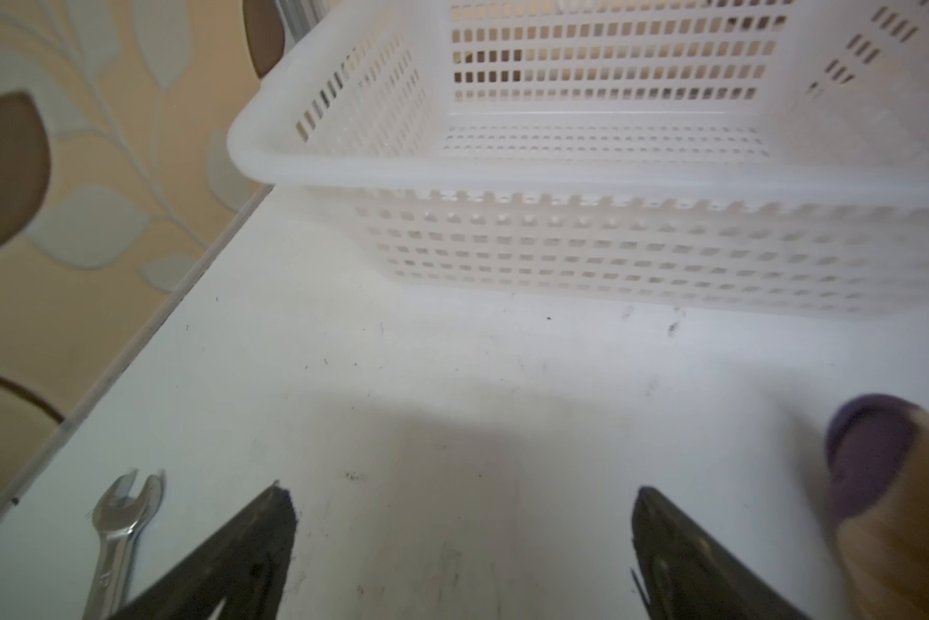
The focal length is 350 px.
tool tip to the wrench at 118,531, distance please Close to 17.9cm.
